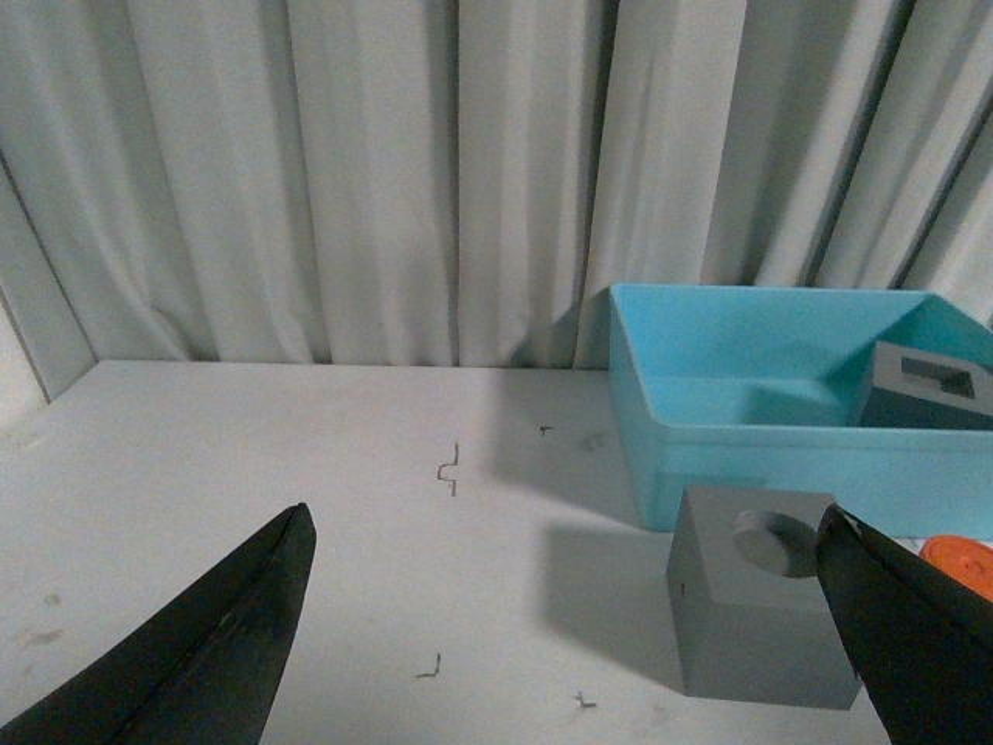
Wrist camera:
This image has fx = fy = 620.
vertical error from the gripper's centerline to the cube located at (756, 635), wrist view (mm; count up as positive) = -200
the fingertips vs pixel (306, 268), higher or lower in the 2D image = lower
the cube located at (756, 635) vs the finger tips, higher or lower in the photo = lower
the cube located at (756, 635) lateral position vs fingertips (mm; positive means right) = +124
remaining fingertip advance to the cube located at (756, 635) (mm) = 129
